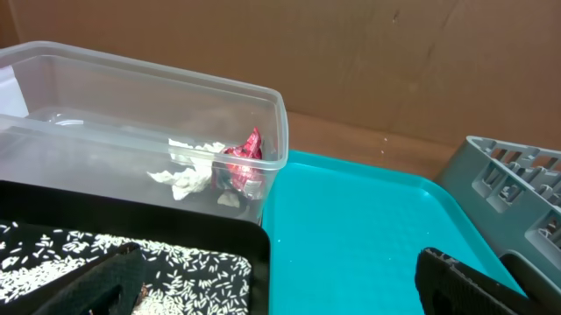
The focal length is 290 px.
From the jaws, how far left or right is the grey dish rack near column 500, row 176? right by 12.3 in
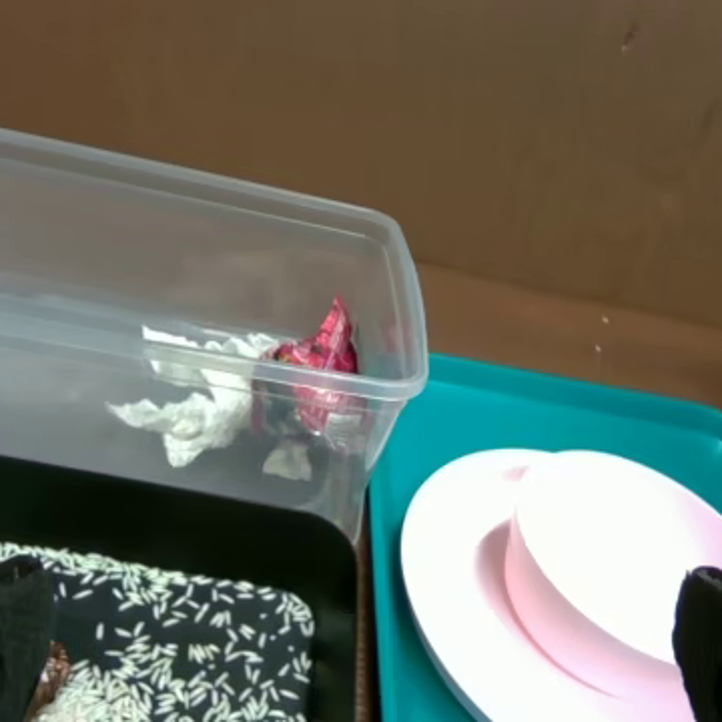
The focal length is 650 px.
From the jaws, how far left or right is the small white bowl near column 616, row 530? right by 4.7 in
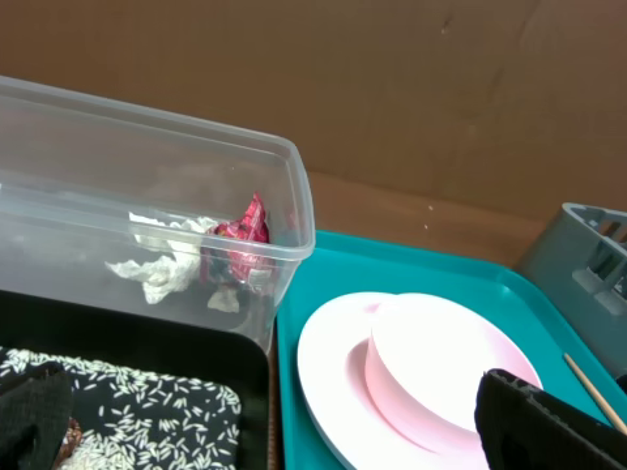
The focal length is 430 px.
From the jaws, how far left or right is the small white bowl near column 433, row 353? right by 4.4 in
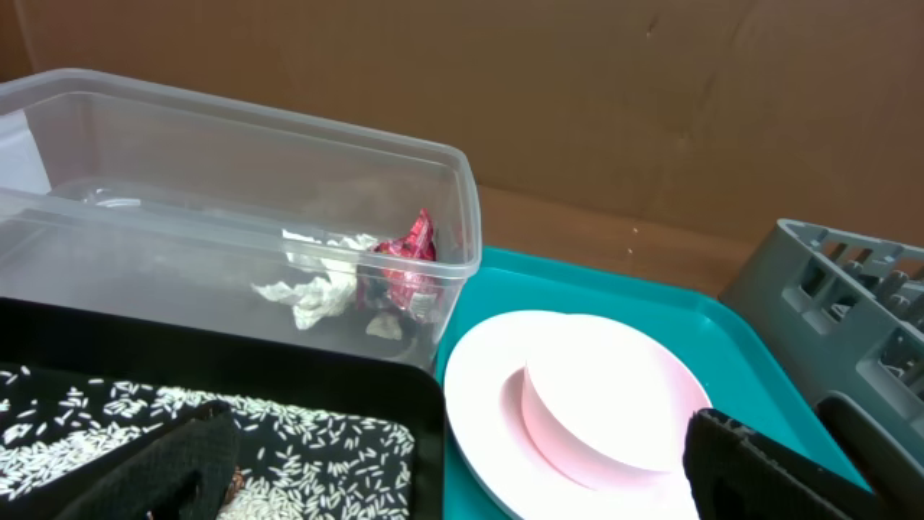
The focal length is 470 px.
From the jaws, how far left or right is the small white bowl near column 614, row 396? right by 3.6 in
